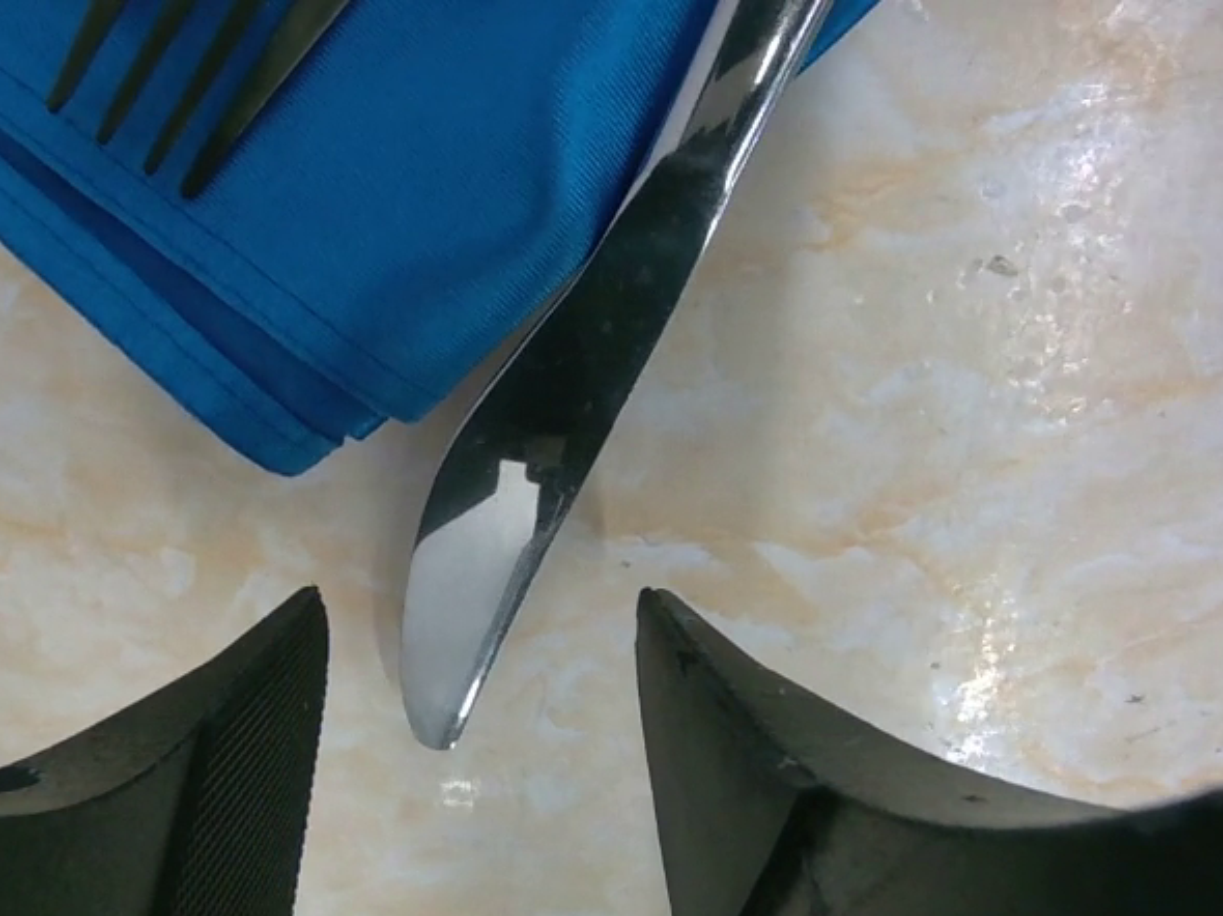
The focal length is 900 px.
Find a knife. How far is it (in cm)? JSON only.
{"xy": [562, 415], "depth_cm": 13.2}
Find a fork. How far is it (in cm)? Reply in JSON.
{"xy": [264, 88], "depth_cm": 10.8}
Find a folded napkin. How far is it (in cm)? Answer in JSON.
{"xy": [419, 189], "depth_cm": 11.1}
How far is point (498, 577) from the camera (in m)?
0.148
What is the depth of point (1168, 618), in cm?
16.2
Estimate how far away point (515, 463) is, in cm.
13.6
